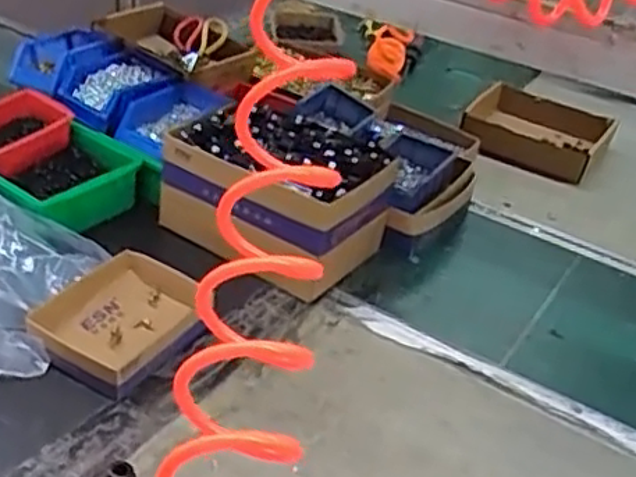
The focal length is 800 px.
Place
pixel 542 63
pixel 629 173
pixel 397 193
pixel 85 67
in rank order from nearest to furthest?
pixel 542 63
pixel 397 193
pixel 85 67
pixel 629 173

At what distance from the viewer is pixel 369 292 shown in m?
1.005

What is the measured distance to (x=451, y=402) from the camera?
2.811 ft

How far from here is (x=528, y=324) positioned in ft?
3.180

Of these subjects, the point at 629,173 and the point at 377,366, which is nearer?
the point at 377,366

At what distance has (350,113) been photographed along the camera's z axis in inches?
46.58

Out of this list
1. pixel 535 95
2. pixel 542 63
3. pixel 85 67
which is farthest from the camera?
pixel 535 95

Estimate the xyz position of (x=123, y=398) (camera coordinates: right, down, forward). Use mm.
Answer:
(-198, 162, 791)

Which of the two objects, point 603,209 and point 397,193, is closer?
point 397,193

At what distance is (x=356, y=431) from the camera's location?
2.664ft

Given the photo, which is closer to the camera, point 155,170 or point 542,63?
point 542,63

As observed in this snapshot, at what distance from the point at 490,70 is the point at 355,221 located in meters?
0.679

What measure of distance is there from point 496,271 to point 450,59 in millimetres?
639

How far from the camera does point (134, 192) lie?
1072 mm

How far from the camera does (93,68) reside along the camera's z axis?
1187 mm

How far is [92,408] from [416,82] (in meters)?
1.076

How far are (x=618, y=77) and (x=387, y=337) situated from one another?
38.3 cm

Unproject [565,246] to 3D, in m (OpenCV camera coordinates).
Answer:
(0.344, 0.013, 1.157)

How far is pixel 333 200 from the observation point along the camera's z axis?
0.914 metres

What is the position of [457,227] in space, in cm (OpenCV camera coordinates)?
(19.0, -1.4, 112.9)

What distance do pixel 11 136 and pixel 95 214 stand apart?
0.538 ft

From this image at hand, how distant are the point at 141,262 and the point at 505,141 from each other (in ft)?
2.194

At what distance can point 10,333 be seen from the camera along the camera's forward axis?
826 mm
